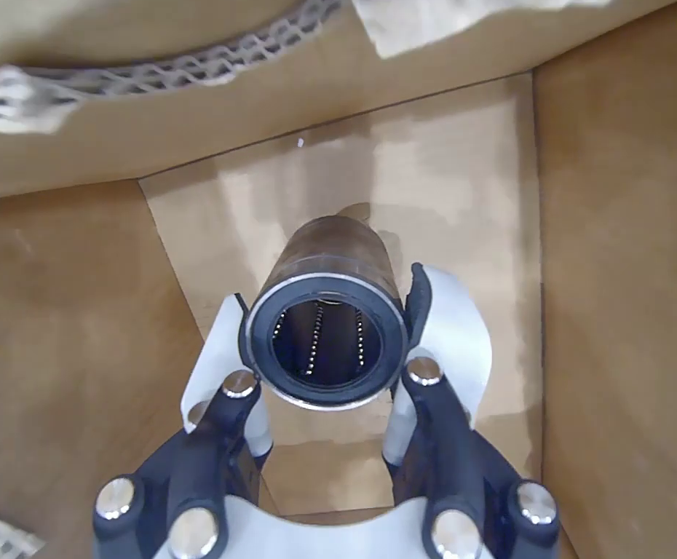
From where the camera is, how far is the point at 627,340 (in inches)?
5.10

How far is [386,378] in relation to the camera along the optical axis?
0.329 feet

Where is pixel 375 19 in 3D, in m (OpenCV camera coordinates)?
(0.005, -0.036, 0.048)

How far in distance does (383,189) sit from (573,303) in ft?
0.375

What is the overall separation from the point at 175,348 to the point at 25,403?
8.8cm

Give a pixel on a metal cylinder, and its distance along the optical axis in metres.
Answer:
(330, 262), 0.099 metres

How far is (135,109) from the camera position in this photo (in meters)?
0.073

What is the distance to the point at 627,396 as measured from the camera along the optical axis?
13.5 centimetres

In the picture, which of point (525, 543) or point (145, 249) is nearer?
point (525, 543)

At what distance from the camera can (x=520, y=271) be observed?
7.83 inches

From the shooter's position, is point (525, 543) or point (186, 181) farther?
point (186, 181)

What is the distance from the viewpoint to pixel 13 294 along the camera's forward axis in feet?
0.388

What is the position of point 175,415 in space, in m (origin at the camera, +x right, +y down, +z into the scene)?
(-0.092, 0.076, 0.188)

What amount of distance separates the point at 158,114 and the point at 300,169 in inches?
4.41

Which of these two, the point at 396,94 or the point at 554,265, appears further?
the point at 554,265

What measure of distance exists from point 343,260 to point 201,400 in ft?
0.176

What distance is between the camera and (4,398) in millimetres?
107

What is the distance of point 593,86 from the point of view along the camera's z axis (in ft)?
0.408
